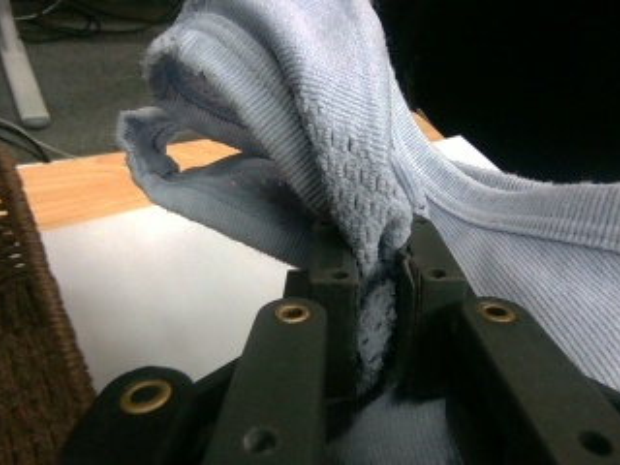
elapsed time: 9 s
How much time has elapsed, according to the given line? The elapsed time is 9 seconds.
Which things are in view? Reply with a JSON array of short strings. ["light blue ribbed fabric", "black gripper", "brown woven basket", "white sheet", "wooden tabletop", "cables"]
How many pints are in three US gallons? 24 pints
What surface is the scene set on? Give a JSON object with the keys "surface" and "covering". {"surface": "light wooden tabletop", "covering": "white sheet"}
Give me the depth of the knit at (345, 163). Approximately 9.1 cm.
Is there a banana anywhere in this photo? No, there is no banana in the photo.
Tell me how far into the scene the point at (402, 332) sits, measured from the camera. Approximately 8.6 cm.
